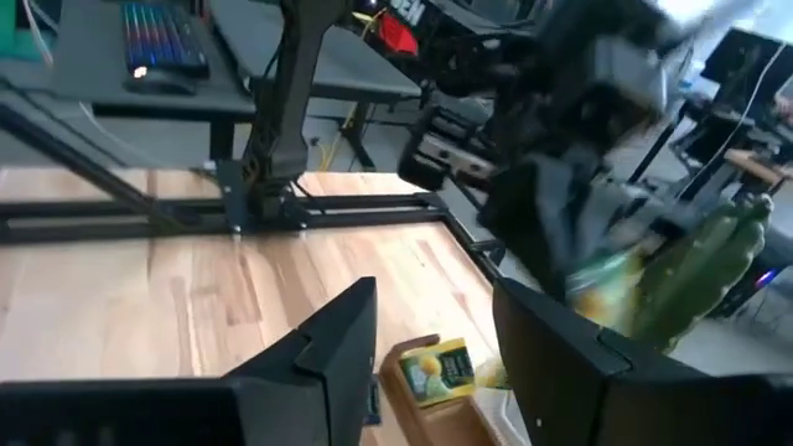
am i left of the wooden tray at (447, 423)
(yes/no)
Yes.
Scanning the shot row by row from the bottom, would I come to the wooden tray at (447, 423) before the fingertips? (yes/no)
Yes.
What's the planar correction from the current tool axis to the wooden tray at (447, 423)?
4.1 cm to the right, 34.1 cm down.
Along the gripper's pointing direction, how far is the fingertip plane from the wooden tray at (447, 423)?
27.4 cm.
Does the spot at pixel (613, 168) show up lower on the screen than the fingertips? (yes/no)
No.
